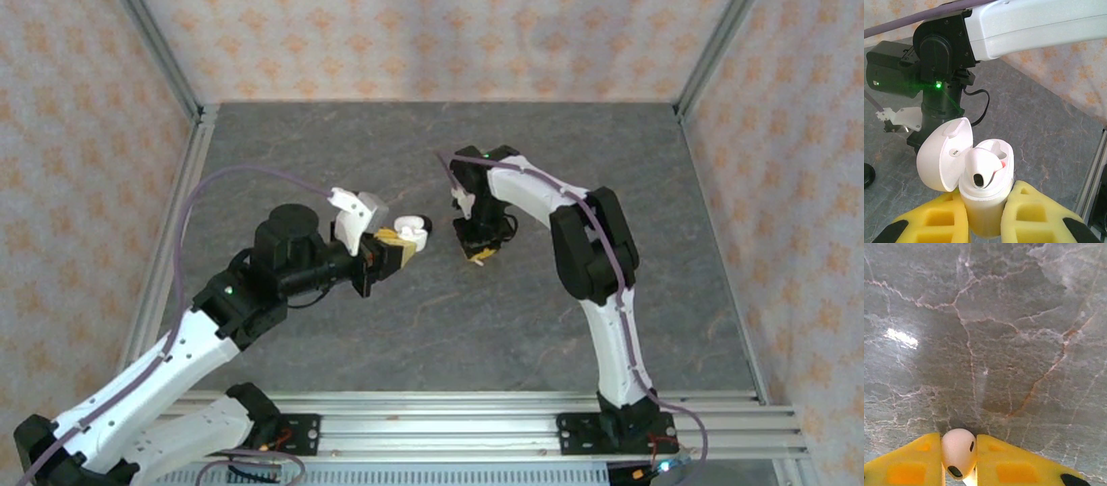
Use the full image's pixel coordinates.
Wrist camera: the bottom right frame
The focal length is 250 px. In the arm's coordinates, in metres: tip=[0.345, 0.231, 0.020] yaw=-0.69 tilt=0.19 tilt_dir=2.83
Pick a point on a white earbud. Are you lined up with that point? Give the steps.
White earbud: at (958, 450)
Where the gripper would land: (961, 447)
Offset right in the picture ≈ 0.000 m
Offset up in the picture ≈ 0.006 m
Picture right, in the arm's axes = (cos(yaw), sin(yaw)) = (cos(-0.69), sin(-0.69)) = (0.771, -0.637)
Picture up, in the arm's axes = (-sin(yaw), cos(yaw)) = (0.637, 0.771)
Move = offset right · picture right + offset up · picture up = 0.000 · (0.771, -0.637) + 0.006 · (0.637, 0.771) = (0.004, 0.005) m
Goal = tip + move = (0.345, 0.231) + (0.004, 0.005) = (0.349, 0.236) m
Distance to move = √(0.004² + 0.005²) = 0.006 m
Lined up (within 0.02 m)? 0.006 < 0.02, so yes
